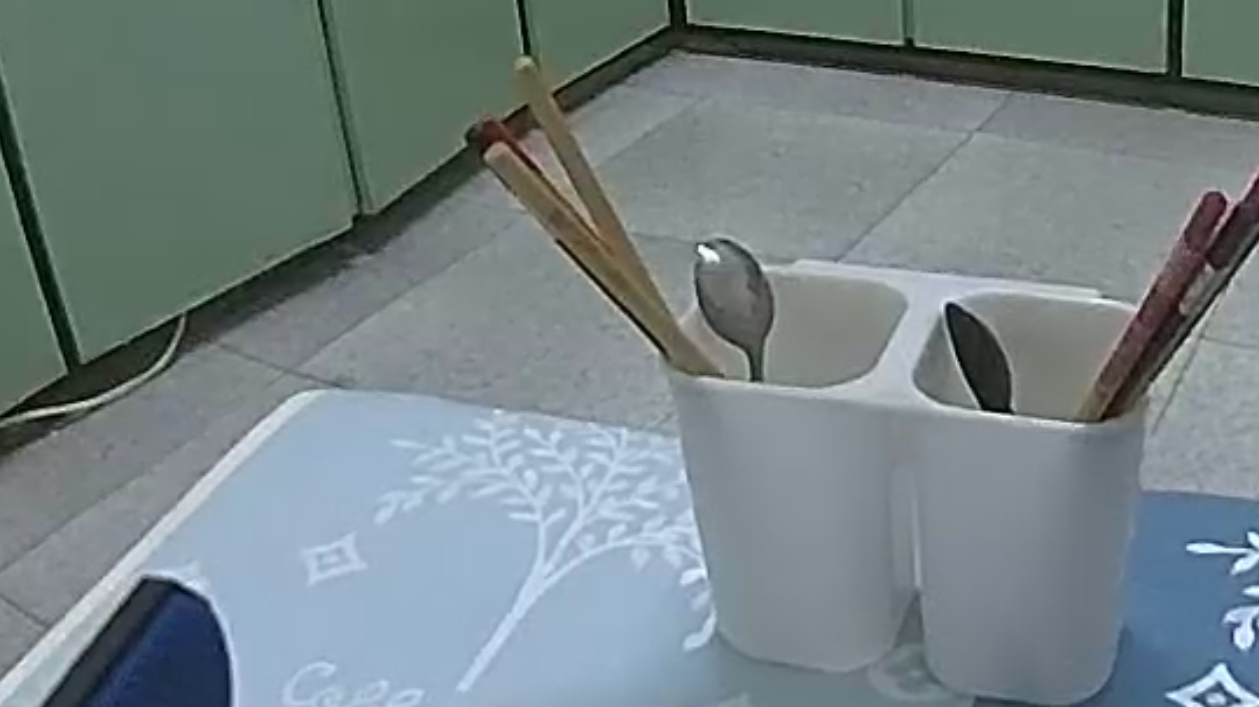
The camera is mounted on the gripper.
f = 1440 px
(1) To hold on to the white two-compartment utensil holder near (858, 488) for as long as possible while panning, which way should the camera go, right or left?
Solution: right
(2) If the two vertical halves of the frame changed places, would the white two-compartment utensil holder near (858, 488) be found to the right of the centre line?
Solution: no
